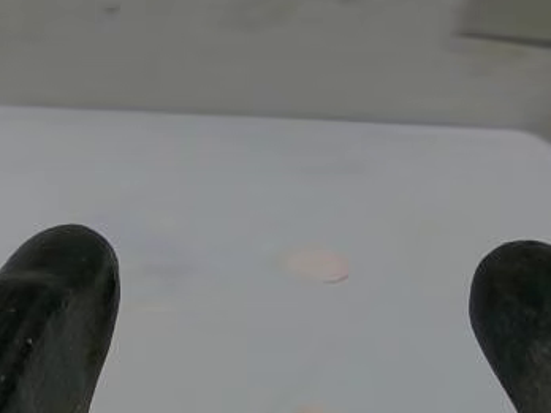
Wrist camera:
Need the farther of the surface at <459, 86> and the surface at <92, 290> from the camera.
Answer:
the surface at <459, 86>
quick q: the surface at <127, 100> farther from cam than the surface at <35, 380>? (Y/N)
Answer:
Y
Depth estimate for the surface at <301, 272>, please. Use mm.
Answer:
446 mm
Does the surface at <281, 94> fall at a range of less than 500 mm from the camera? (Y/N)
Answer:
N
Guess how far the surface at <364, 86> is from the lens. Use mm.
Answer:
883 mm
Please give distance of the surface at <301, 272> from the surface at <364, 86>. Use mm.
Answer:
496 mm
